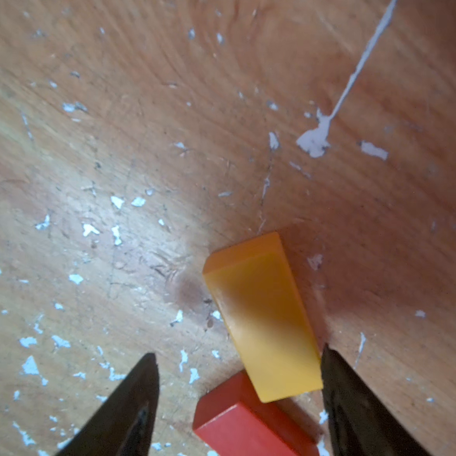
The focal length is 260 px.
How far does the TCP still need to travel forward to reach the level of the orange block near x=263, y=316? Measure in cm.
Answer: 0.8 cm
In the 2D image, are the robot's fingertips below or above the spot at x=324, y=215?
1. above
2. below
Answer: 2
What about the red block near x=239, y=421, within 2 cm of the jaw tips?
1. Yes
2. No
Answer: 2
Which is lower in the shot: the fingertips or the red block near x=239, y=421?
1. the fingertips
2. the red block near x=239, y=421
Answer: 2
